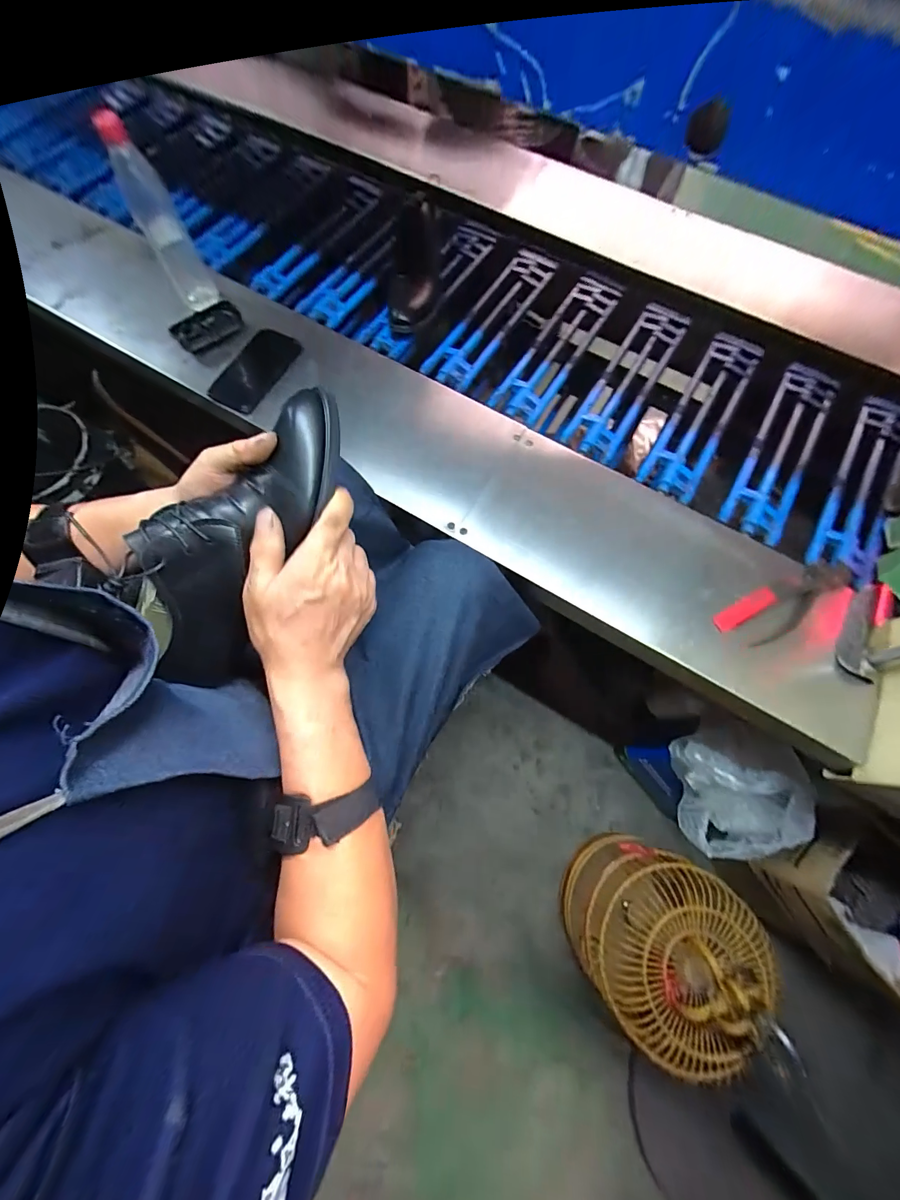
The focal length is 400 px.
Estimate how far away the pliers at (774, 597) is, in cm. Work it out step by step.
Edge pixels: (725, 633), (840, 564)
True span across the line of sight ≈ 18.5 cm
Apparent span = √((840 − 725)² + (633 − 564)²) = 134 px
Distance from the camera = focal length × true span ÷ apparent span = 400 × 18.5 ÷ 134 = 55.2 cm
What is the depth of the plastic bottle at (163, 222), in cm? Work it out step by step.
Edge pixels: (100, 108), (204, 309)
True span across the line of sight ≈ 34.1 cm
Apparent span = √((204 − 100)² + (309 − 108)²) = 226 px
Distance from the camera = focal length × true span ÷ apparent span = 400 × 34.1 ÷ 226 = 60.4 cm
